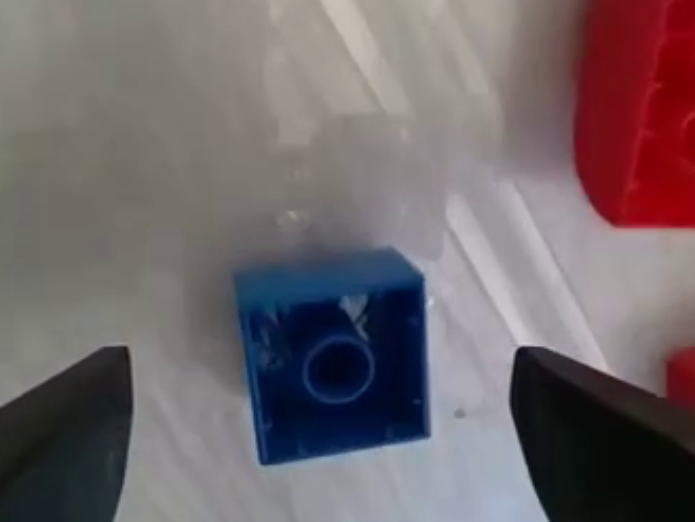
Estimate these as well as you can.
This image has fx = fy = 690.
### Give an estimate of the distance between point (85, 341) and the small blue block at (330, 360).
approximately 0.050 metres

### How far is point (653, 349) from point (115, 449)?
approximately 0.123 metres

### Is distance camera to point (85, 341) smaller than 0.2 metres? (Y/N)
Y

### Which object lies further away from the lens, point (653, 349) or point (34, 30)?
point (653, 349)

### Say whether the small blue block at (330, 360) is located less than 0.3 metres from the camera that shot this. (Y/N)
Y

